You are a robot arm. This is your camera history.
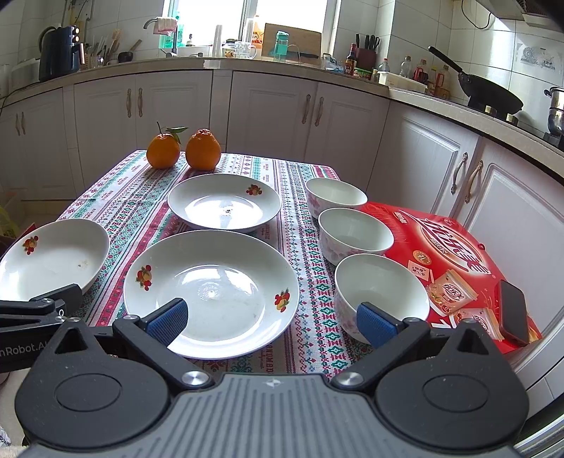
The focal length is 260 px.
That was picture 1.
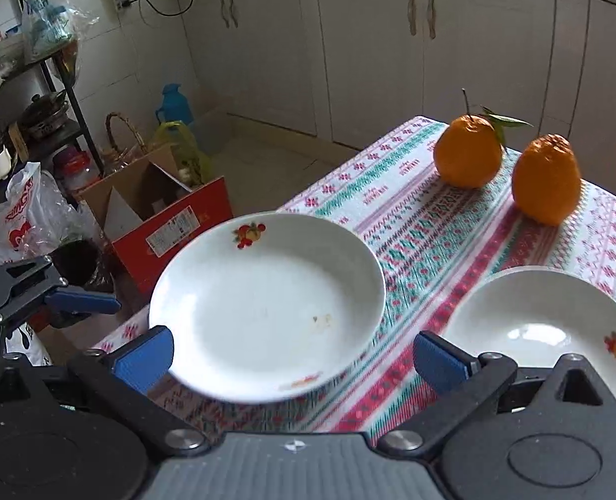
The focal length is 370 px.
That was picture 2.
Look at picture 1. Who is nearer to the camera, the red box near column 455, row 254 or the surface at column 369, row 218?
The surface at column 369, row 218.
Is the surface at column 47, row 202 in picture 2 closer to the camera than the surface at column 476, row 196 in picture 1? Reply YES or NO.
NO.
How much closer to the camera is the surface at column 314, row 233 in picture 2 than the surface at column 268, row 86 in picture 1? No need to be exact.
0.69 m.
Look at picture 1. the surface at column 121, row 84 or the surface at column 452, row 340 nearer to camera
The surface at column 452, row 340.
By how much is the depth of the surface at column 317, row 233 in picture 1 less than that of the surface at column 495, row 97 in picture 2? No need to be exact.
0.45 m.
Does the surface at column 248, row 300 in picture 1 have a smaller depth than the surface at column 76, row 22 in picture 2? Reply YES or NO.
YES.
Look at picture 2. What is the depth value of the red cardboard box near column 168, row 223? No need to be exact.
0.79 m.
